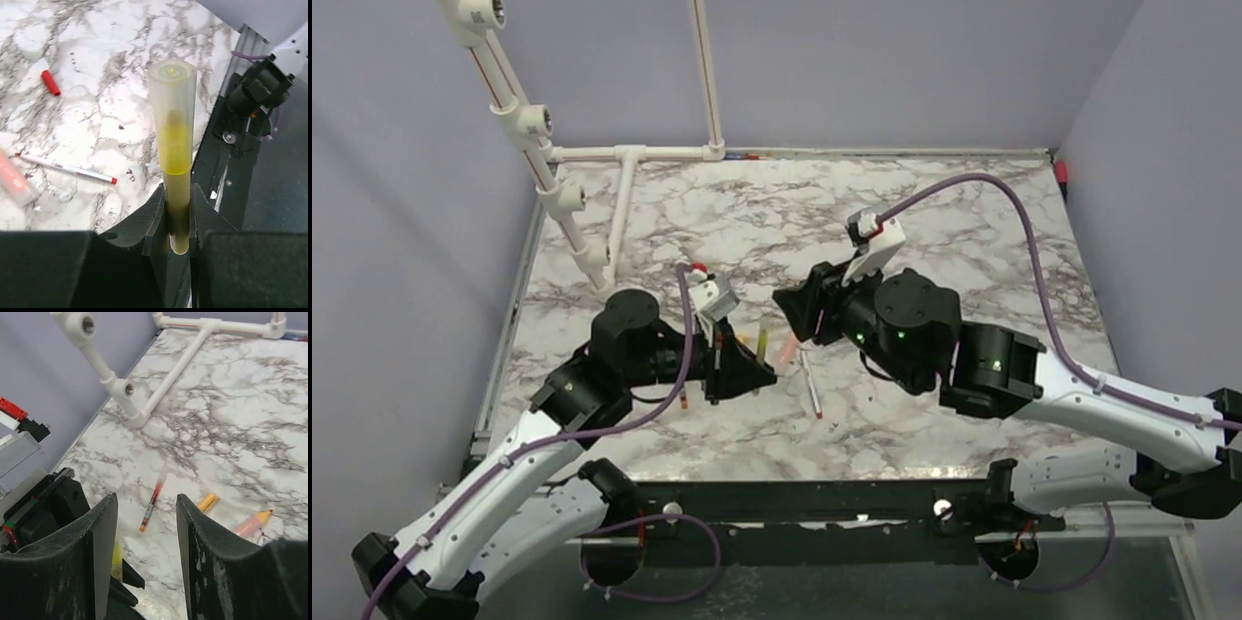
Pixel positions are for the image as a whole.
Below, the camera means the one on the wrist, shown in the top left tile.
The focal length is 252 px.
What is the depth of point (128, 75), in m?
0.467
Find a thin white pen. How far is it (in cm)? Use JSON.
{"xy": [65, 168], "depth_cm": 34.9}
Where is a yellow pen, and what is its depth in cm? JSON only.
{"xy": [173, 96], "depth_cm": 6.1}
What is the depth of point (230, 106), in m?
0.538
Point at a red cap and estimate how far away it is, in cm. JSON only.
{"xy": [49, 82], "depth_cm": 38.3}
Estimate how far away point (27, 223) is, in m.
0.311
